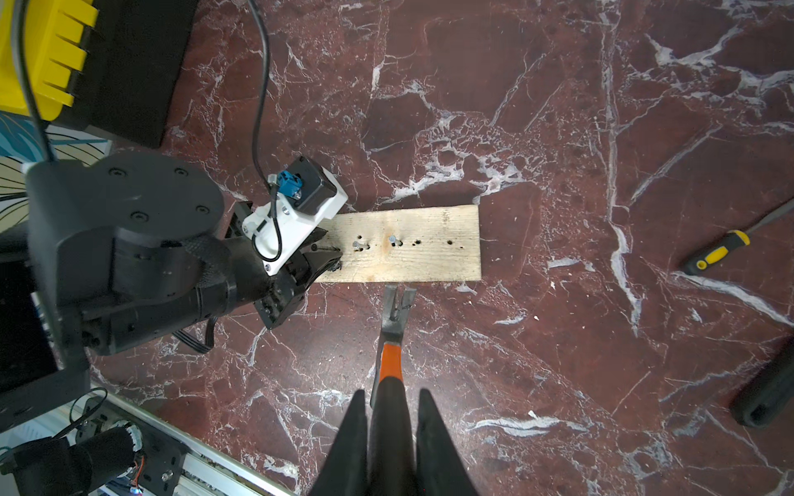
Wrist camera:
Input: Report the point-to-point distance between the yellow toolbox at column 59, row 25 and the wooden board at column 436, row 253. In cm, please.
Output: 50.9 cm
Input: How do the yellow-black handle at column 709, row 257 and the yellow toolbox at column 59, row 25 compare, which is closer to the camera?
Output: the yellow-black handle
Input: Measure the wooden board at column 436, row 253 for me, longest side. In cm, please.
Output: 19.0 cm
